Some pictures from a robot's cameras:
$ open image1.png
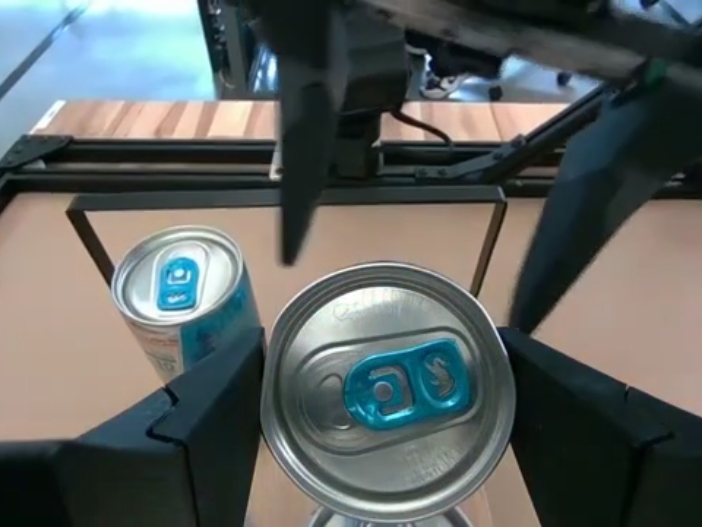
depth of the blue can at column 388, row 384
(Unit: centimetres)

~9.3 centimetres

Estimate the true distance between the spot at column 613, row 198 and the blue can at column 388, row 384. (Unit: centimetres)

~9.8 centimetres

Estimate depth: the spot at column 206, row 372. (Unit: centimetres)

~8.0 centimetres

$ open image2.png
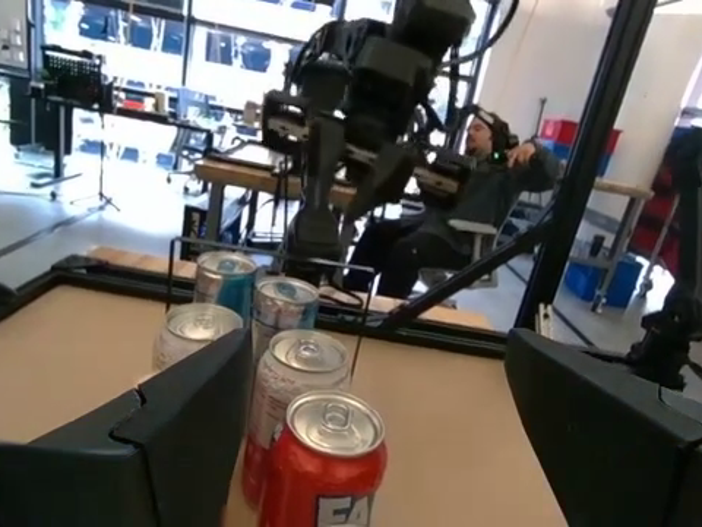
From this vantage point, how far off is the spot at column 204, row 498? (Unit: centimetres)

~7.6 centimetres

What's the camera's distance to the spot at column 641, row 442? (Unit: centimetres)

~6.6 centimetres

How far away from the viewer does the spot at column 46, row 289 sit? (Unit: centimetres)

~66.4 centimetres

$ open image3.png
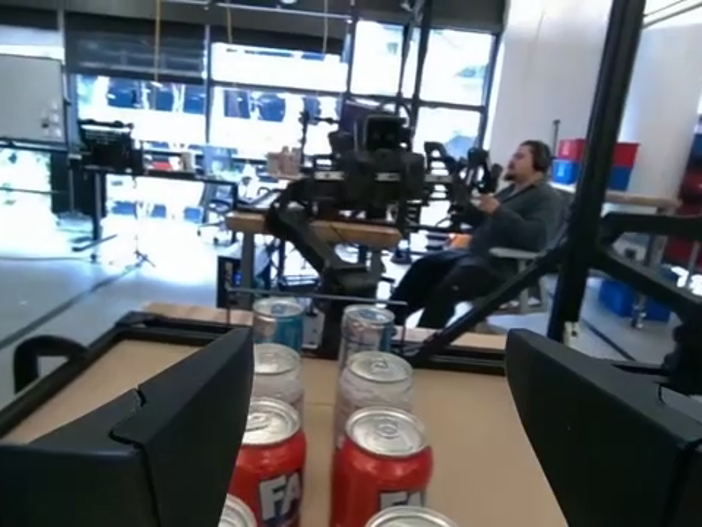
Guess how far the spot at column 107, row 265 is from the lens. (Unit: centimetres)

~379.7 centimetres

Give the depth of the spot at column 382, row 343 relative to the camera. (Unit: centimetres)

~47.7 centimetres

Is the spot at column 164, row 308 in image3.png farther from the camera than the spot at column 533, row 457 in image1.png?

yes

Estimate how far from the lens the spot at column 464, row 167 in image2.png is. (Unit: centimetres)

~42.0 centimetres

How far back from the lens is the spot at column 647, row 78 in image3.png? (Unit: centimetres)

~399.6 centimetres

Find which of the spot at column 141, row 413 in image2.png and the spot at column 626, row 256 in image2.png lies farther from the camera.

the spot at column 626, row 256 in image2.png

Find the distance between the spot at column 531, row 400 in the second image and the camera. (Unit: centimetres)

~9.5 centimetres

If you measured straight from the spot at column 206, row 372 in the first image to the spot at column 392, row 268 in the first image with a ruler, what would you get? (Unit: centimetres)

~4.3 centimetres

